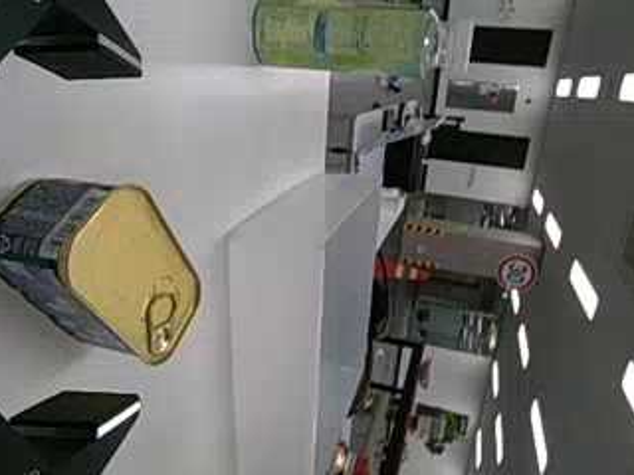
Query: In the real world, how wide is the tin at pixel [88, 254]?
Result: 7.5 cm
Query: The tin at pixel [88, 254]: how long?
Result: 10.8 cm
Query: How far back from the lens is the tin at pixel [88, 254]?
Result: 17.2 cm
